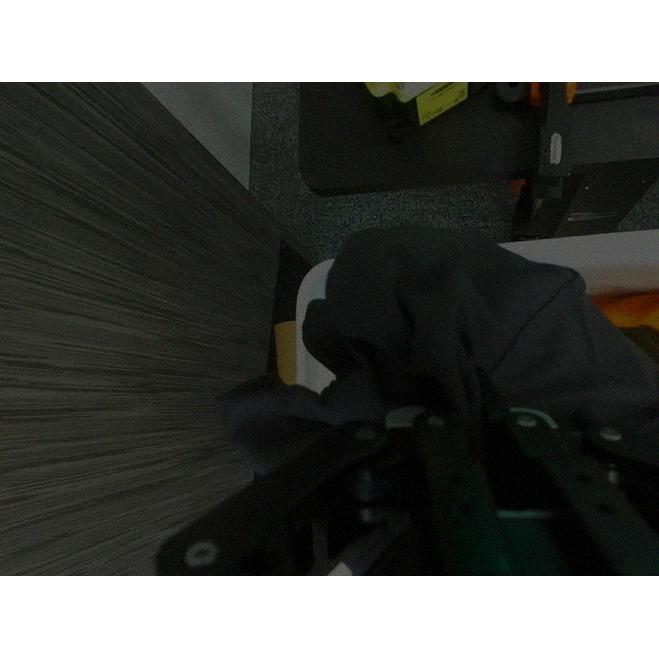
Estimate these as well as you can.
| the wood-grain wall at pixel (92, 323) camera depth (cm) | 48.8 |
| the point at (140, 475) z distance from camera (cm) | 57.5 |
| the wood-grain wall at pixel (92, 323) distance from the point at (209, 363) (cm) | 23.5 |
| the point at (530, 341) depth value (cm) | 16.8 |
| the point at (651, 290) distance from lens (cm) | 34.3 |
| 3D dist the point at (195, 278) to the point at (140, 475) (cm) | 24.8 |
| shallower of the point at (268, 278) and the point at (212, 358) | point at (212, 358) |
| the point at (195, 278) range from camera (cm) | 66.2 |
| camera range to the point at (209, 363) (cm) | 71.0 |
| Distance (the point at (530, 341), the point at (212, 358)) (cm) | 59.8 |
